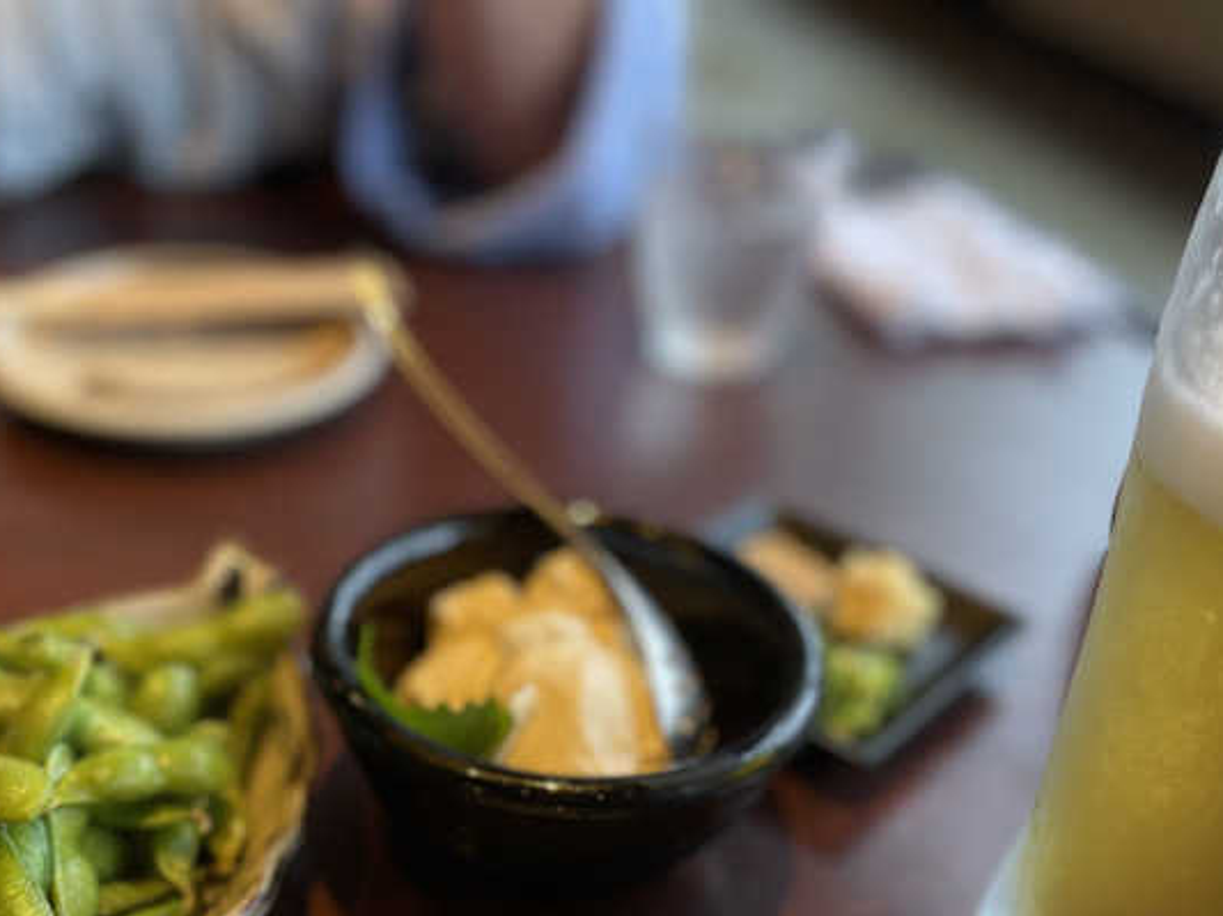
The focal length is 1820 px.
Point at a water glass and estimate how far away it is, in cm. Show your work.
Location: (723, 258)
Edges: (694, 382), (751, 141)
Span in the image = √((751 − 694)² + (382 − 141)²) = 248 px
True span ≈ 9.0 cm
Depth = focal length × true span / span in the image = 1820 × 9.0 / 248 = 66.0 cm
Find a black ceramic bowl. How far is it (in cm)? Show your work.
Location: (570, 809)
Edges: (317, 685), (808, 717)
Span in the image = √((808 − 317)² + (717 − 685)²) = 492 px
True span ≈ 10.9 cm
Depth = focal length × true span / span in the image = 1820 × 10.9 / 492 = 40.3 cm
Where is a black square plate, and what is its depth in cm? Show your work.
Location: (925, 662)
Edges: (751, 501), (957, 699)
Span in the image = √((957 − 751)² + (699 − 501)²) = 286 px
True span ≈ 8.0 cm
Depth = focal length × true span / span in the image = 1820 × 8.0 / 286 = 50.9 cm
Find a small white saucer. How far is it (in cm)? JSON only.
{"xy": [168, 363], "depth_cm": 62.9}
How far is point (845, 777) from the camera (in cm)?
47.3
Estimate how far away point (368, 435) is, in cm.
60.0
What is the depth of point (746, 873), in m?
0.44
